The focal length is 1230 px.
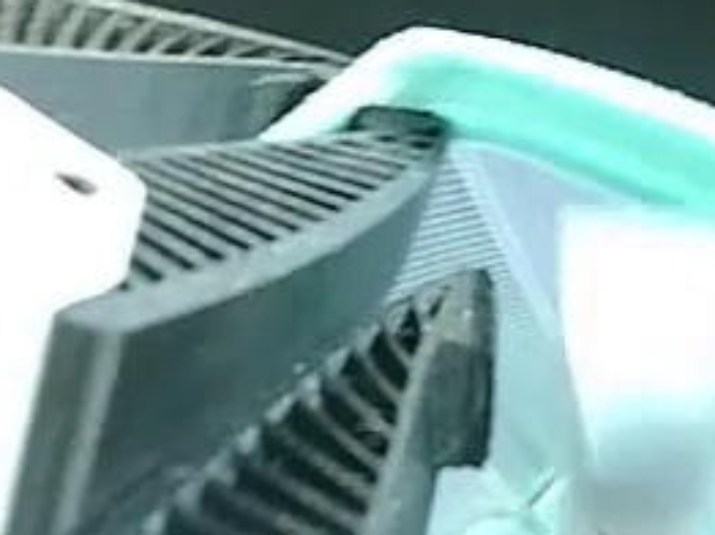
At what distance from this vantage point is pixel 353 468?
0.353 feet

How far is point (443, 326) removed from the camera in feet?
0.421

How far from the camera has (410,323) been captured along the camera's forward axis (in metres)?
0.128

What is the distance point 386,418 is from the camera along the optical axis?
11.6cm

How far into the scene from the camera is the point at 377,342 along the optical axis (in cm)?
12.4
